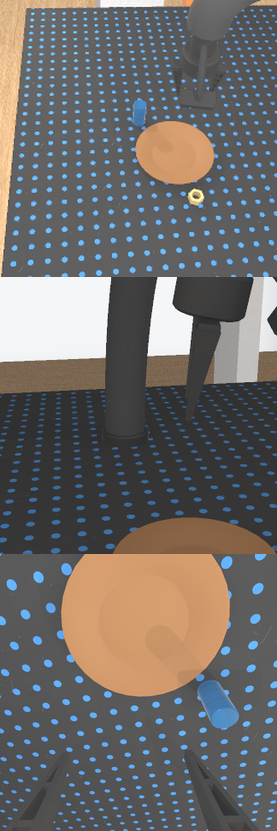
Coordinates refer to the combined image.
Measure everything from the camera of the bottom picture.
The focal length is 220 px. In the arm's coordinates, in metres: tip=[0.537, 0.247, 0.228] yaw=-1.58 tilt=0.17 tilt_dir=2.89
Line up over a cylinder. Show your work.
Cylinder: pixel (217, 705)
Where the gripper would land: (130, 635)
Error right in the picture ≈ 0.109 m
Error up in the picture ≈ -0.071 m
Picture right, in the arm's axes = (cos(yaw), sin(yaw)) = (cos(-1.58), sin(-1.58)) = (-0.009, -1.000)
Picture up, in the arm's axes = (-sin(yaw), cos(yaw)) = (1.000, -0.009)
Move = error right · picture right + error up · picture up = 0.109 · (-0.009, -1.000) + (-0.071) · (1.000, -0.009) = (-0.072, -0.108) m
Goal = tip + move = (0.537, 0.247) + (-0.072, -0.108) = (0.465, 0.139) m
Length of the move = √((-0.072)² + (-0.108)²) = 0.130 m
Lined up before moving (within 0.02 m)? 0.130 ≥ 0.02, so no
